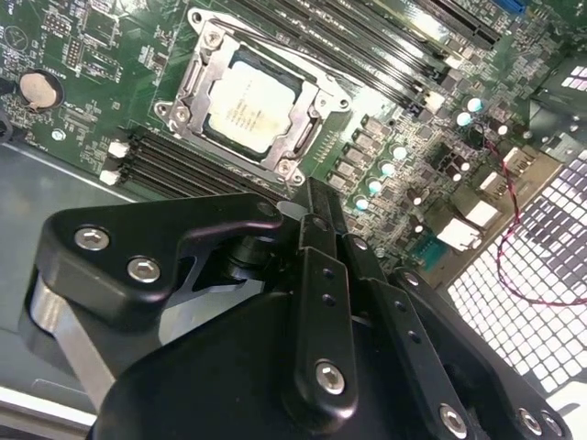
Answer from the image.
**Question:** Out of the spot at (258, 324) and the spot at (473, 291), which is closer in?
[A] the spot at (258, 324)
[B] the spot at (473, 291)
**Answer:** [A] the spot at (258, 324)

**Question:** Out of the spot at (31, 104) and the spot at (154, 242), which is closer in?
[A] the spot at (31, 104)
[B] the spot at (154, 242)
**Answer:** [B] the spot at (154, 242)

**Question:** Out of the spot at (403, 49) and the spot at (336, 319), which is closer in?
[A] the spot at (336, 319)
[B] the spot at (403, 49)
**Answer:** [A] the spot at (336, 319)

**Question:** Work out how far the spot at (98, 113) is from the camera's viewpoint.
[A] 12 centimetres
[B] 22 centimetres
**Answer:** [B] 22 centimetres

**Question:** For the log: distance between the spot at (473, 291) and the spot at (154, 242)?
[A] 20 centimetres
[B] 30 centimetres
**Answer:** [A] 20 centimetres

